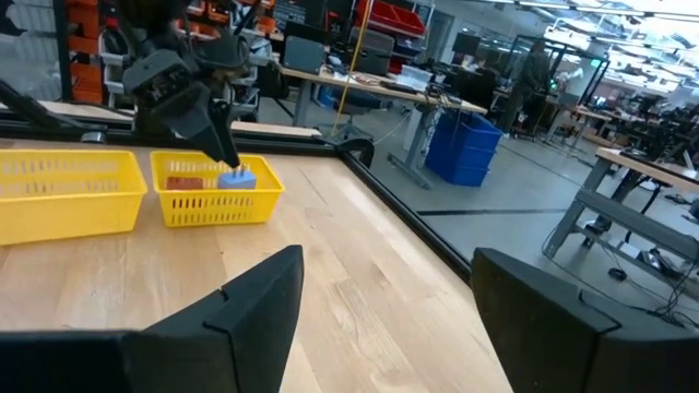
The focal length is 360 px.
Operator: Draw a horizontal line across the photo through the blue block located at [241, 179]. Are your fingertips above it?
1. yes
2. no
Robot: 2. no
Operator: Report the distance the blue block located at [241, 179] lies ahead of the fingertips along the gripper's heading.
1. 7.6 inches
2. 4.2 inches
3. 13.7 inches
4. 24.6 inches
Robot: 3. 13.7 inches
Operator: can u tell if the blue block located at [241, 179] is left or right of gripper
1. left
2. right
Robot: 1. left
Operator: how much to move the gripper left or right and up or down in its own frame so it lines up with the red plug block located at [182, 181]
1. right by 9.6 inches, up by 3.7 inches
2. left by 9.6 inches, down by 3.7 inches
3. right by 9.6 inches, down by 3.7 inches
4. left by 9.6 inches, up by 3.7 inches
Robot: 2. left by 9.6 inches, down by 3.7 inches
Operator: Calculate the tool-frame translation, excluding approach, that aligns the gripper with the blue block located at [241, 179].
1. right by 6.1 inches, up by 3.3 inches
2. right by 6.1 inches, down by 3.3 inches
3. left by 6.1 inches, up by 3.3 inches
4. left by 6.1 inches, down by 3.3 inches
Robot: 4. left by 6.1 inches, down by 3.3 inches
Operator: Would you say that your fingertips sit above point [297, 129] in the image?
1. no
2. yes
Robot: 1. no
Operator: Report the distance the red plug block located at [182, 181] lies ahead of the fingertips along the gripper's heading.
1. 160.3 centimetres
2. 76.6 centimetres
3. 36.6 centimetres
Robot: 3. 36.6 centimetres
